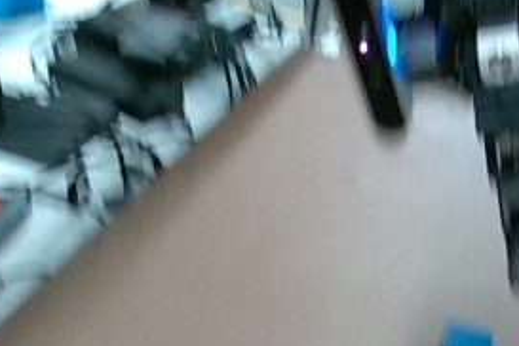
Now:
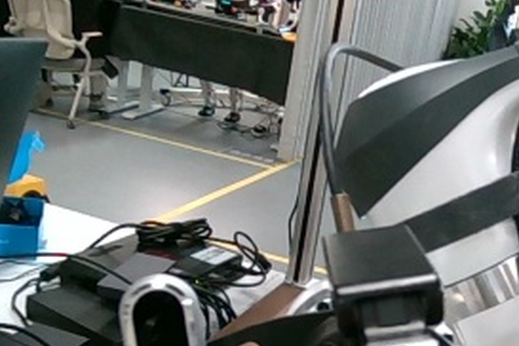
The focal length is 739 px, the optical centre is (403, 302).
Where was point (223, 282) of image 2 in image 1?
[242, 49]
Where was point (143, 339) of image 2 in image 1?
moved
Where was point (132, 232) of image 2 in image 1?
out of view
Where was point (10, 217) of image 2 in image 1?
out of view
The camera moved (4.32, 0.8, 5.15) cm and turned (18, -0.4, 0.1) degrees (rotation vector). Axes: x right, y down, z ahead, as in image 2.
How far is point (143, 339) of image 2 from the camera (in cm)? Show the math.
Same point in image 1: it moved, so can't triangulate
Depth ≈ 25.6 cm
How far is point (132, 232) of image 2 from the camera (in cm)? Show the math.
Same point in image 1: out of view, so can't triangulate
Depth ≈ 134.3 cm
